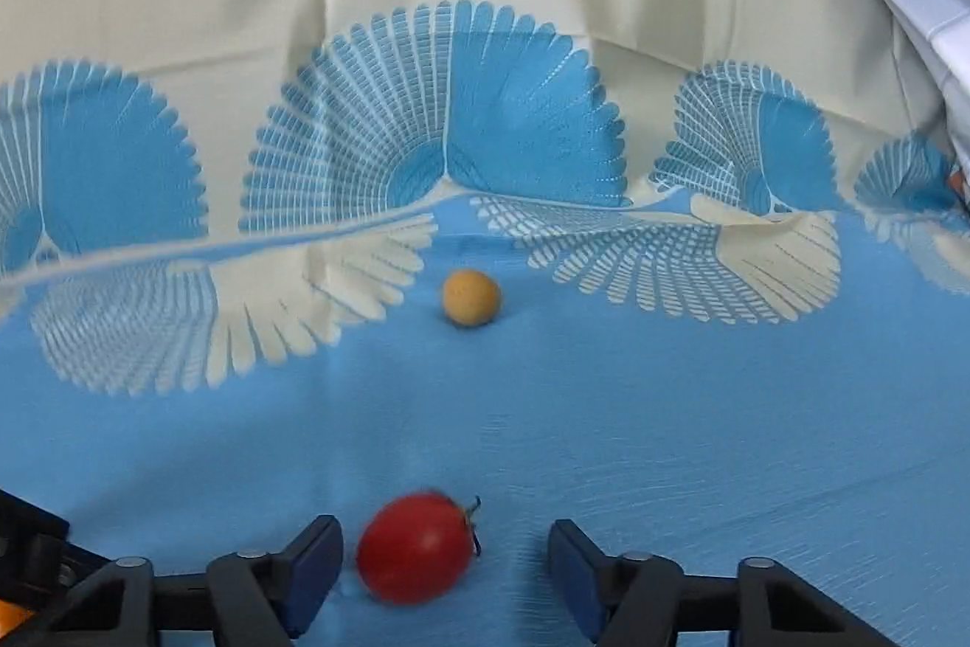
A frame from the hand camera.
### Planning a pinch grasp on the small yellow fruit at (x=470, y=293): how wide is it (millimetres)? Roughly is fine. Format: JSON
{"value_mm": 27}

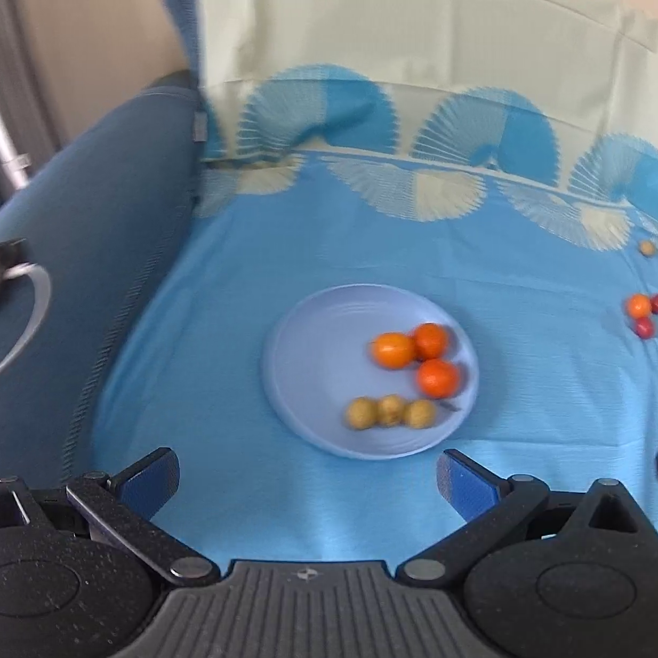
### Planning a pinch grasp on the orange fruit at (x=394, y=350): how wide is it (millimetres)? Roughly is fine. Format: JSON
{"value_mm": 42}

